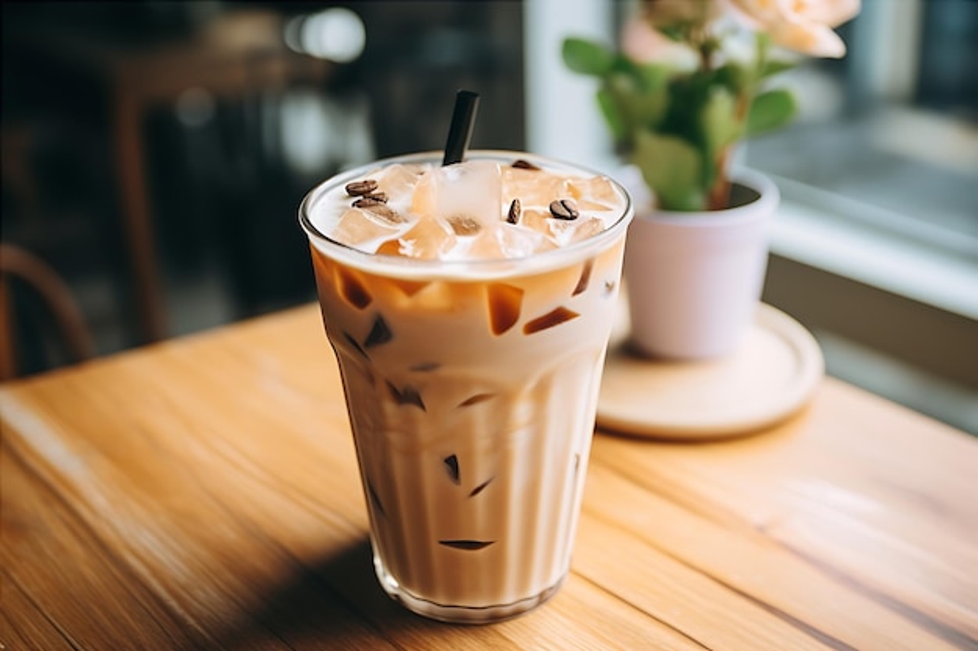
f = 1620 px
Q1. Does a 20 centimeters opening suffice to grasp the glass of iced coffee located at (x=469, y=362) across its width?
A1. Yes.

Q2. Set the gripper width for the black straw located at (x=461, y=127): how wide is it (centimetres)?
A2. 0.6

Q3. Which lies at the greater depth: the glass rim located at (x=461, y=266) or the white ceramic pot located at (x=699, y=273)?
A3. white ceramic pot

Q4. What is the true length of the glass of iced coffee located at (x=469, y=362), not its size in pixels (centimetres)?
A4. 13.5

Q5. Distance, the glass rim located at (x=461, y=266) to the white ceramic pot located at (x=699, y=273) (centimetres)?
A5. 19.0

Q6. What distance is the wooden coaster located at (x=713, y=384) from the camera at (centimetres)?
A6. 61.7

